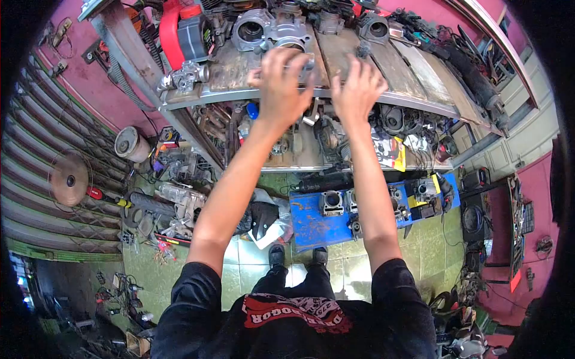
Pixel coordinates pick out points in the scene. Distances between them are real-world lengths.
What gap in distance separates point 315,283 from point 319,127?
30.67 inches

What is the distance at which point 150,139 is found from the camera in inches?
57.08

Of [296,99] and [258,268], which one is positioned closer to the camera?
[296,99]

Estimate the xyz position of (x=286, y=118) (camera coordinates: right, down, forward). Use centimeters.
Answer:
(0.6, -10.7, 30.6)

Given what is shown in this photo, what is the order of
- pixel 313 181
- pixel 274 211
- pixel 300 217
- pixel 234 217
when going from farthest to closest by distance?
pixel 313 181 > pixel 274 211 > pixel 300 217 > pixel 234 217

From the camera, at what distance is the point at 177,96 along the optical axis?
37.9 centimetres

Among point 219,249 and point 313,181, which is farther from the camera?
point 313,181

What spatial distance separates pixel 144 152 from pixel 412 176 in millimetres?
2426

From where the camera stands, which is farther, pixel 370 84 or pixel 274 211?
pixel 274 211

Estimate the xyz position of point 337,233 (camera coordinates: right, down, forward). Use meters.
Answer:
(0.279, 0.267, 0.881)

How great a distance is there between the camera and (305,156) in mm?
990

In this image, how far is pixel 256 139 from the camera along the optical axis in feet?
1.038

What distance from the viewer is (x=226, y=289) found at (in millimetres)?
1233

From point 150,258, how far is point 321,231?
154.3 cm

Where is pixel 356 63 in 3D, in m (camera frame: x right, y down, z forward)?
(0.136, -0.216, 0.271)

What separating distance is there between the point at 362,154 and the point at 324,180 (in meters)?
0.986

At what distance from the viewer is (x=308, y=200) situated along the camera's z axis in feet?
3.024

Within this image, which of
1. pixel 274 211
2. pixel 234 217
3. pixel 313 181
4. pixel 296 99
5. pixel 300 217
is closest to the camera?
pixel 296 99

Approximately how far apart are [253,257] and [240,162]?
1.197m

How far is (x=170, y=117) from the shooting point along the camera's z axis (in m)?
0.452

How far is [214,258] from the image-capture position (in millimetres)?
279

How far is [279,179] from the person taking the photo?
4.763 ft

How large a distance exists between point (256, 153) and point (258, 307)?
10.41 inches
